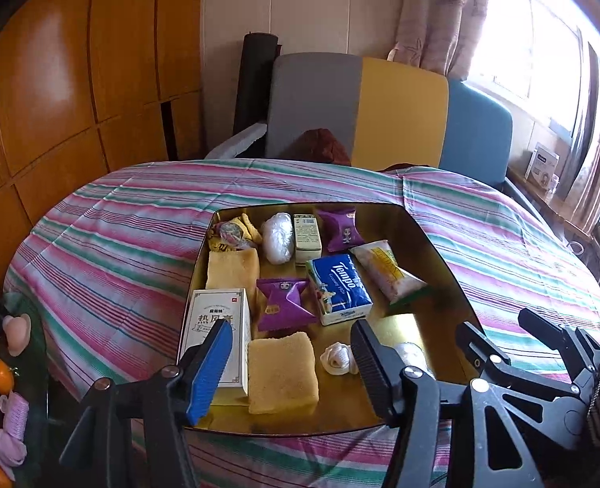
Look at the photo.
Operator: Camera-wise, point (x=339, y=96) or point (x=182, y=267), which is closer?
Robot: Point (x=182, y=267).
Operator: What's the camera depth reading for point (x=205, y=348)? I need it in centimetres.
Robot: 8.6 cm.
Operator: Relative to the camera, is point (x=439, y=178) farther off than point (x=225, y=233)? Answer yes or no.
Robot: Yes.
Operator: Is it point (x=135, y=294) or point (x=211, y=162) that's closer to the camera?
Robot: Point (x=135, y=294).
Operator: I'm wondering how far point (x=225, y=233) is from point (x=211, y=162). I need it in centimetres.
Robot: 37.1 cm.
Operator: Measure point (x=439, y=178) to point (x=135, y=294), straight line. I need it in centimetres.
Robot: 65.7 cm.
